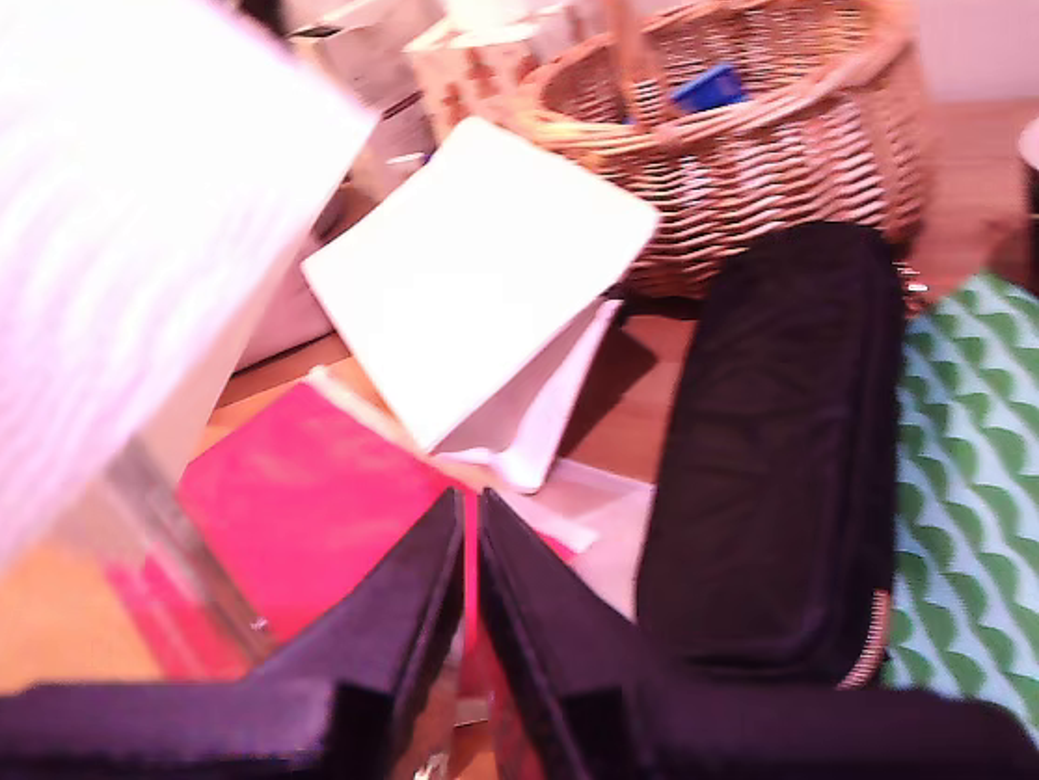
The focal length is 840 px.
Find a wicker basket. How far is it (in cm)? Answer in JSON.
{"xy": [825, 142], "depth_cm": 39.2}
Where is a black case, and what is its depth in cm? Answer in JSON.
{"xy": [768, 557], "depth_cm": 27.2}
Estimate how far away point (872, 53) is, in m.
0.382
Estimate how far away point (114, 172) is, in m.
0.119
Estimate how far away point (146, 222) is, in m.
0.120
